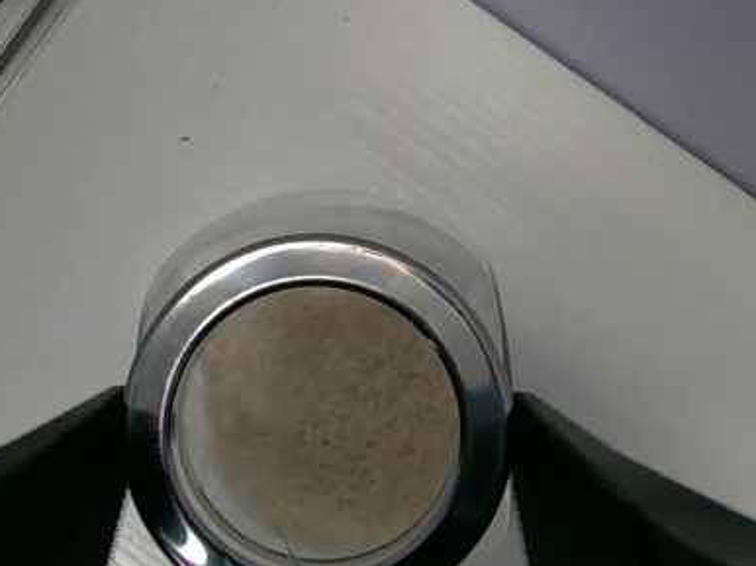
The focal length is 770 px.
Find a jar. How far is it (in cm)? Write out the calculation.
Location: (269, 267)
Opposite edges: (128, 409), (508, 409)
Span in the image = 508 - 128 = 380 px
True span ≈ 6.5 cm
Distance = focal length × true span / span in the image = 770 × 6.5 / 380 = 13.2 cm
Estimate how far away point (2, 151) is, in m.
0.237
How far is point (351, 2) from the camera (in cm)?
23.5
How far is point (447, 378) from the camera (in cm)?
13.2
